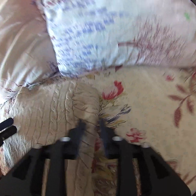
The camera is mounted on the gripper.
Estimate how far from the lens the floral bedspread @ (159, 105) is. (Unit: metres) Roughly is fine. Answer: ~0.14m
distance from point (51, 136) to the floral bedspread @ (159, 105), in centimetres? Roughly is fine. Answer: ~18cm
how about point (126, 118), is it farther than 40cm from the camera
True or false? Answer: False
